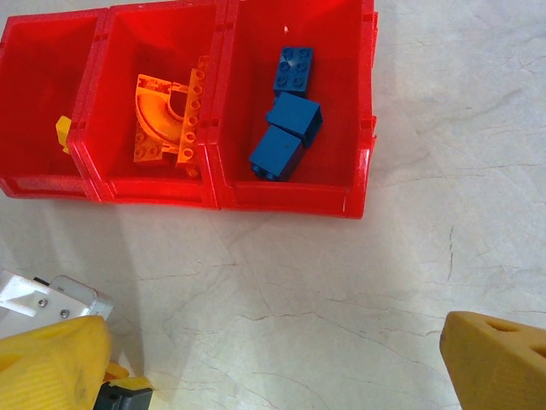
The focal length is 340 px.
[request] If the end effector travels 35 cm straight along where it's pointed, does it stop short of the blue brick at (299, 115)? Yes or no?
[reply] No.
[request] How far do I need to slide sideways to line up with the blue brick at (299, 115)? A rough figure will do.
[reply] Right by 2 cm.
